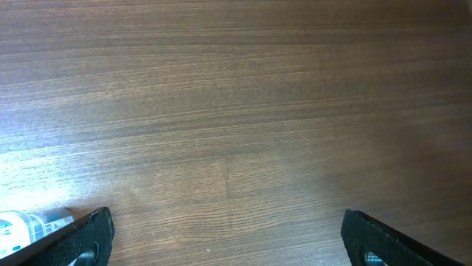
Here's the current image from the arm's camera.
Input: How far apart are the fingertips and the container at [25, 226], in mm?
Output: About 247 mm
